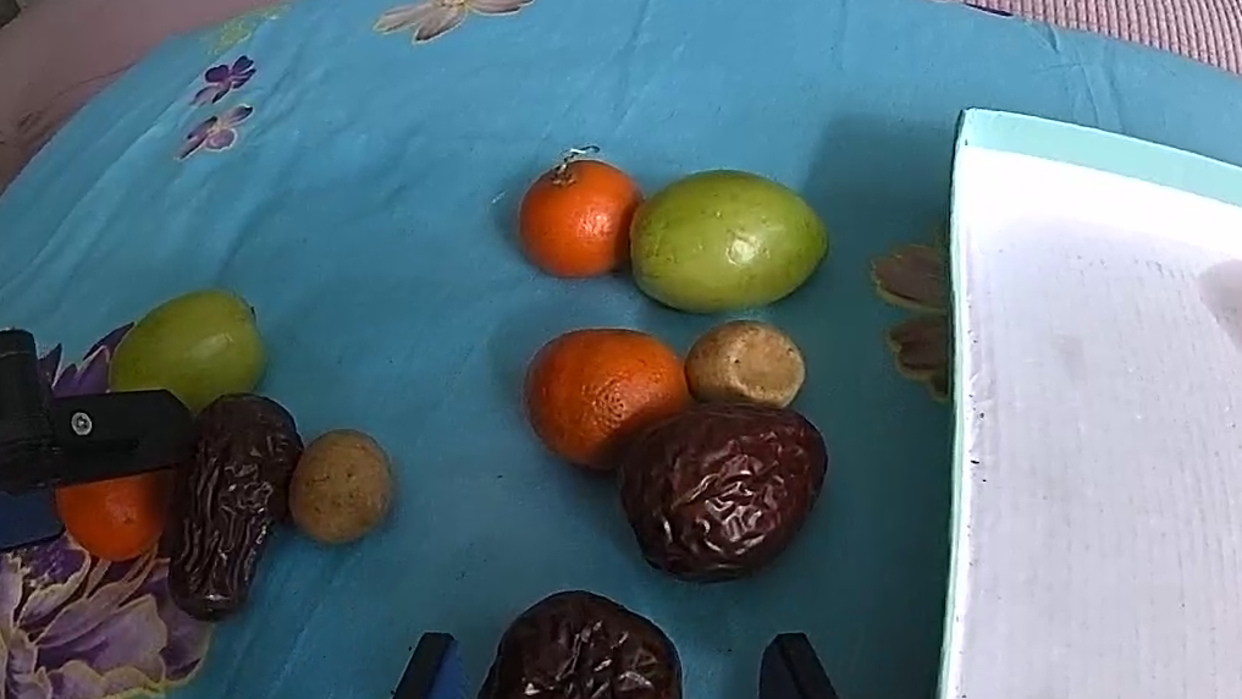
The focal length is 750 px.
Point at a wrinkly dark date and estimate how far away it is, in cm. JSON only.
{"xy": [580, 692], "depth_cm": 11.7}
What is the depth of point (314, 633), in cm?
15.6
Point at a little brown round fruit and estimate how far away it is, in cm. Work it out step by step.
Pixel: (743, 362)
Edge pixels: (687, 357), (803, 367)
Size in the image = √((803 − 687)² + (367 − 357)²) = 116 px
Real size ≈ 2.6 cm
Depth = focal length × real size / size in the image = 750 × 2.6 / 116 = 16.8 cm
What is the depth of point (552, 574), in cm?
15.5
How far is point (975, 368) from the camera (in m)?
0.163
